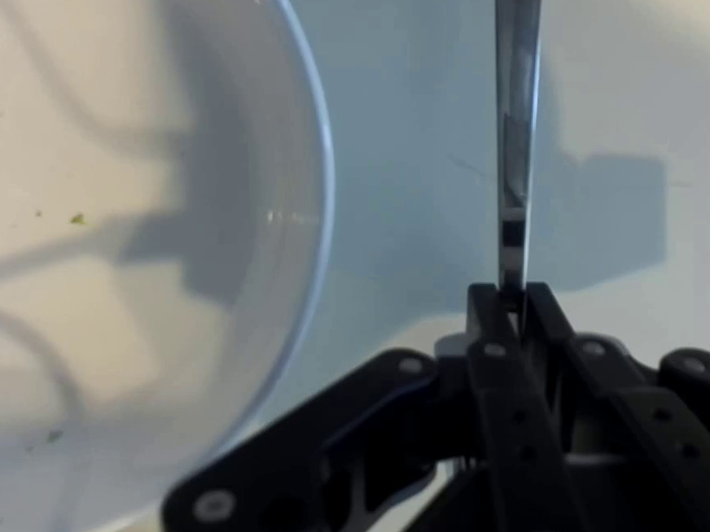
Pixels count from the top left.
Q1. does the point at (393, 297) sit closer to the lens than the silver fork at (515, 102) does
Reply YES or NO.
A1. NO

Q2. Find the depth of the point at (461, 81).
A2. 0.181 m, roughly.

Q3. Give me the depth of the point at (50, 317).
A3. About 0.187 m from the camera.

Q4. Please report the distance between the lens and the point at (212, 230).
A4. About 0.183 m from the camera.

